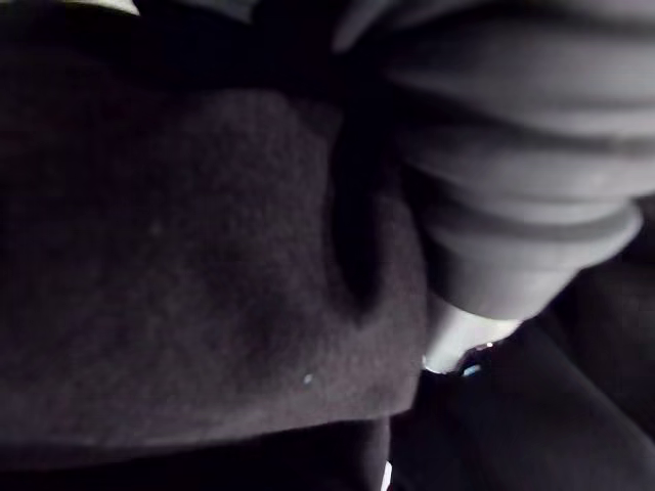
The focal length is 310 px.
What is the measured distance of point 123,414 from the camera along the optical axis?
60 mm

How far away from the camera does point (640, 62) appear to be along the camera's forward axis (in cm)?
9.7

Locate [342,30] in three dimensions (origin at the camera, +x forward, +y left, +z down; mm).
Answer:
(81, -1, -58)

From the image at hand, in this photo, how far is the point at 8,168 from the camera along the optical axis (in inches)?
3.00

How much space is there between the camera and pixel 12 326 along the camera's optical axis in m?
0.068

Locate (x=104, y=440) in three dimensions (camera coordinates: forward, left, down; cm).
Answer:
(5.3, 4.0, 3.2)

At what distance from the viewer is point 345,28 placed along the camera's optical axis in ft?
0.262

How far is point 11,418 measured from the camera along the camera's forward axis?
47 millimetres

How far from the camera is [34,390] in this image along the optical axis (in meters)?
0.090

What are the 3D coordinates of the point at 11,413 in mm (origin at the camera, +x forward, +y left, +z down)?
(47, 51, 25)

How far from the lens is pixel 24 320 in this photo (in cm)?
8.9

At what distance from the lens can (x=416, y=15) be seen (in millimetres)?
83
